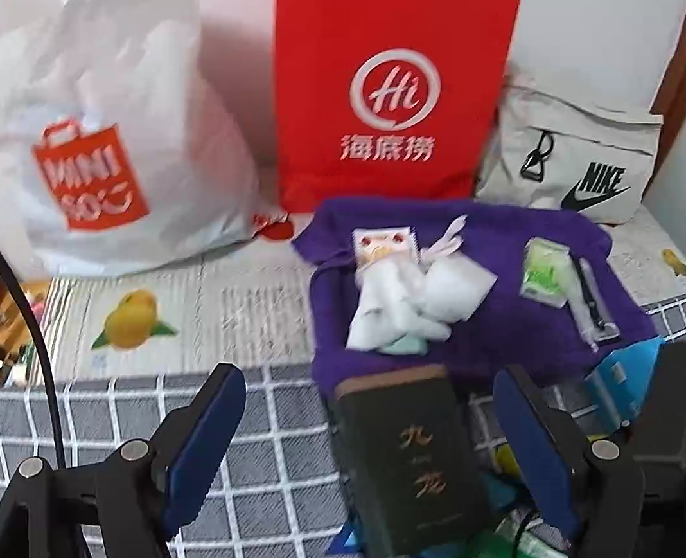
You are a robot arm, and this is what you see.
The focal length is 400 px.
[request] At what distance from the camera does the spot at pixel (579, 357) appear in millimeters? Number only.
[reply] 299
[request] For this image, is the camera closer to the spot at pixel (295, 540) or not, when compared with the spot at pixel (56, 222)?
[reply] yep
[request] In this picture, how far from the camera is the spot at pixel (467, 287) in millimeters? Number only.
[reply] 306
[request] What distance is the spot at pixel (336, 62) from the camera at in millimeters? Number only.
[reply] 313
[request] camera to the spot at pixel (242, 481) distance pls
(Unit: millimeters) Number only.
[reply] 252
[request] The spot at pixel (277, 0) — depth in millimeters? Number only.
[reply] 263
